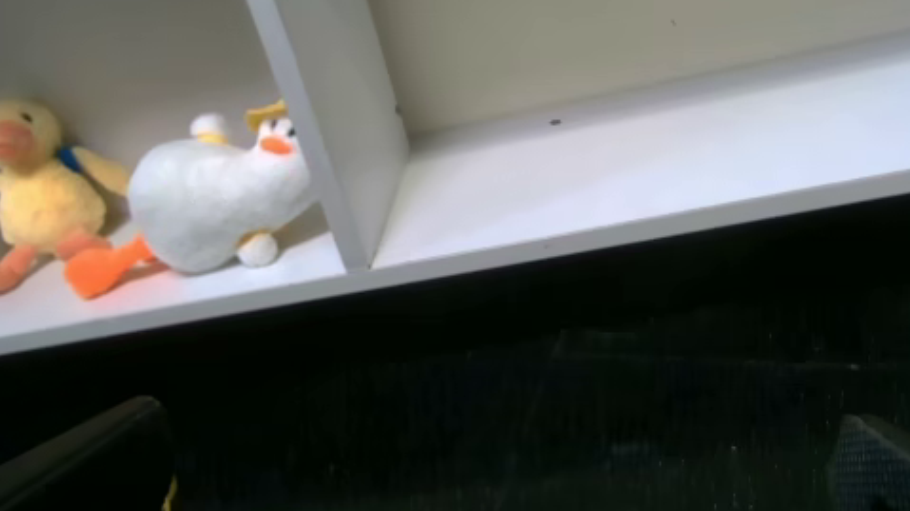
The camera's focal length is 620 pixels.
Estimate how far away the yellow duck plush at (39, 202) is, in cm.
43.0
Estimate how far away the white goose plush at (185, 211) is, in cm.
35.0
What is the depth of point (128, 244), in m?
0.38
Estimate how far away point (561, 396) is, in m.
0.34
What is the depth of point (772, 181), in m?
0.31
